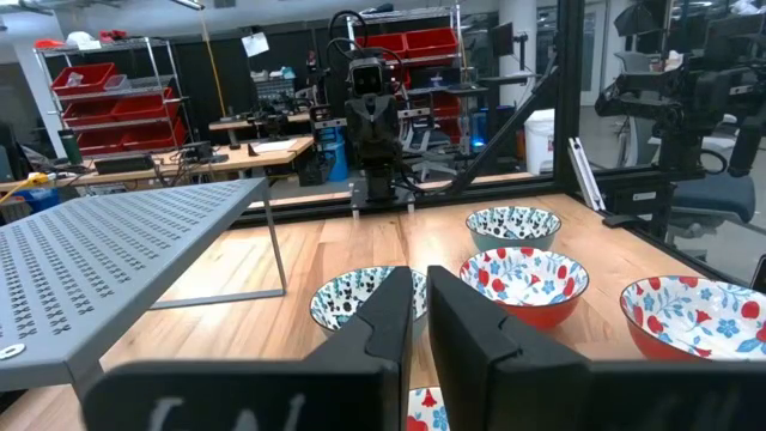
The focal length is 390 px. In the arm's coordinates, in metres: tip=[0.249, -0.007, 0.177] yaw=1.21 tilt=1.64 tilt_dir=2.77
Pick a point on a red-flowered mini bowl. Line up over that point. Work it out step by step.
Red-flowered mini bowl: pixel (530, 279)
Going straight down, the gripper lands: below the image
Offset right in the image ≈ 0.136 m
Offset up in the image ≈ 0.291 m
Image right, in the arm's axes = (cos(yaw), sin(yaw)) = (cos(1.21), sin(1.21)) = (0.353, 0.936)
Image up, in the arm's axes = (-sin(yaw), cos(yaw)) = (-0.936, 0.353)
Move = offset right * image right + offset up * image up = 0.136 * (0.353, 0.936) + 0.291 * (-0.936, 0.353) = (-0.224, 0.230) m
New position = tip + move = (0.249, -0.007) + (-0.224, 0.230) = (0.025, 0.223) m
Length of the move = sqrt((-0.224)^2 + 0.230^2) = 0.321 m
Lined up to begin with (within 0.02 m)? 0.321 >= 0.02, so no
